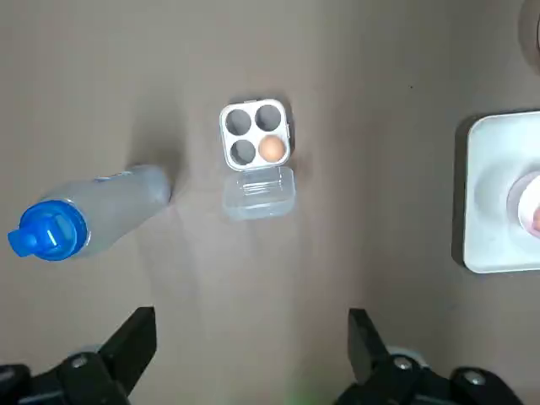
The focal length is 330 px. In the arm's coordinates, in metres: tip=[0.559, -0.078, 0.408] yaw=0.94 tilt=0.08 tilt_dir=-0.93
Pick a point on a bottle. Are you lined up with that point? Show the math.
Bottle: pixel (81, 217)
Spot straight below the gripper: (273, 202)
Offset right in the picture ≈ -0.198 m
Offset up in the picture ≈ 0.004 m
Picture right, in the arm's axes = (cos(yaw), sin(yaw)) = (cos(0.94), sin(0.94)) = (0.590, 0.808)
Picture up, in the arm's axes = (-sin(yaw), cos(yaw)) = (-0.808, 0.590)
Move = offset right * picture right + offset up * picture up = -0.198 * (0.590, 0.808) + 0.004 * (-0.808, 0.590) = (-0.120, -0.158) m
New position = tip + move = (0.559, -0.078) + (-0.120, -0.158) = (0.439, -0.236) m
Distance to move = sqrt((-0.120)^2 + (-0.158)^2) = 0.198 m
Lined up (within 0.02 m)? 0.198 >= 0.02, so no
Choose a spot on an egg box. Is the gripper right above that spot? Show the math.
Egg box: pixel (259, 191)
Spot straight below the gripper: (273, 202)
Offset right in the picture ≈ -0.026 m
Offset up in the picture ≈ -0.002 m
Picture right, in the arm's axes = (cos(yaw), sin(yaw)) = (cos(0.94), sin(0.94)) = (0.590, 0.808)
Picture up, in the arm's axes = (-sin(yaw), cos(yaw)) = (-0.808, 0.590)
Move = offset right * picture right + offset up * picture up = -0.026 * (0.590, 0.808) + (-0.002) * (-0.808, 0.590) = (-0.014, -0.022) m
New position = tip + move = (0.559, -0.078) + (-0.014, -0.022) = (0.545, -0.100) m
Distance to move = sqrt((-0.014)^2 + (-0.022)^2) = 0.026 m
Lined up (within 0.02 m)? 0.026 >= 0.02, so no
